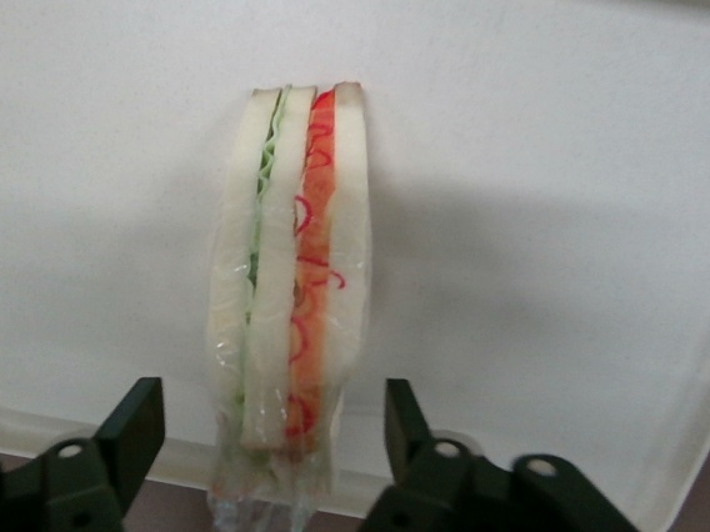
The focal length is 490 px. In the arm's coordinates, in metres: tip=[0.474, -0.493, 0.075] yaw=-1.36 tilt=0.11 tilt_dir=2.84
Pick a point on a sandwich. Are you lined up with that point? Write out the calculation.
Sandwich: pixel (291, 271)
Spot straight below the gripper: (277, 393)
Gap right in the picture ≈ 0.006 m
Gap up in the picture ≈ 0.045 m
Picture right, in the arm's axes = (cos(yaw), sin(yaw)) = (cos(-1.36), sin(-1.36)) = (0.209, -0.978)
Picture up, in the arm's axes = (-sin(yaw), cos(yaw)) = (0.978, 0.209)
Move = gap right × picture right + gap up × picture up = 0.006 × (0.209, -0.978) + 0.045 × (0.978, 0.209) = (0.045, 0.004) m
Goal = tip + move = (0.474, -0.493) + (0.045, 0.004) = (0.519, -0.489) m
Distance to move = √(0.045² + 0.004²) = 0.045 m
Lined up (within 0.02 m)? 0.045 ≥ 0.02, so no
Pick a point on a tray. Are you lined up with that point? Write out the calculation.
Tray: pixel (535, 182)
Spot straight below the gripper: (277, 393)
Gap right in the picture ≈ 0.104 m
Gap up in the picture ≈ 0.062 m
Picture right, in the arm's axes = (cos(yaw), sin(yaw)) = (cos(-1.36), sin(-1.36)) = (0.209, -0.978)
Picture up, in the arm's axes = (-sin(yaw), cos(yaw)) = (0.978, 0.209)
Move = gap right × picture right + gap up × picture up = 0.104 × (0.209, -0.978) + 0.062 × (0.978, 0.209) = (0.082, -0.089) m
Goal = tip + move = (0.474, -0.493) + (0.082, -0.089) = (0.556, -0.582) m
Distance to move = √(0.082² + (-0.089)²) = 0.121 m
Lined up (within 0.02 m)? 0.121 ≥ 0.02, so no
